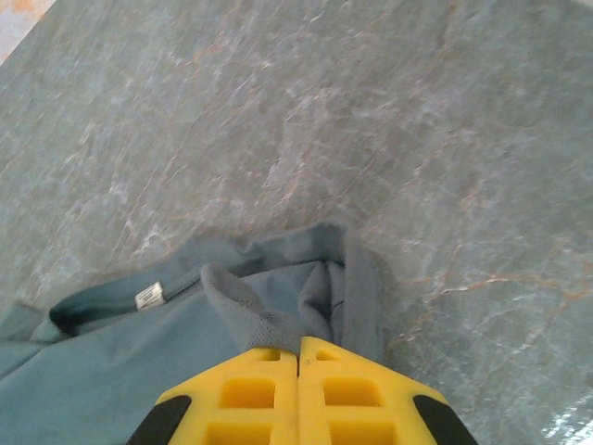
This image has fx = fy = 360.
depth to the white tag at [148, 297] (cm): 29.3
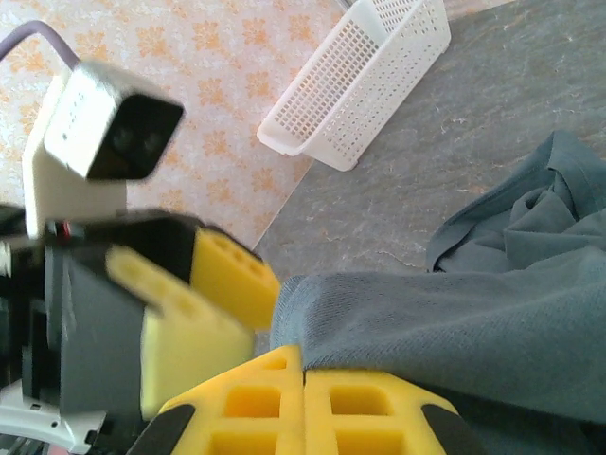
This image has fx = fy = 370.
depth to the spot at pixel [104, 154] (cm): 14.6
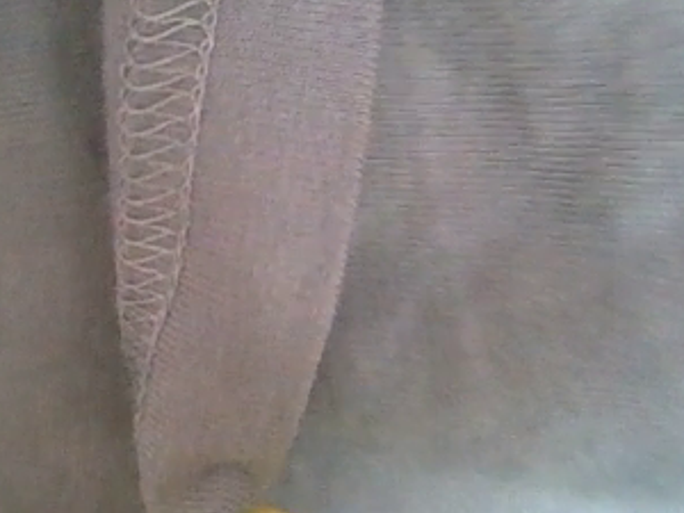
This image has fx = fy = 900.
depth to the t-shirt at [559, 277] (cm): 9.9
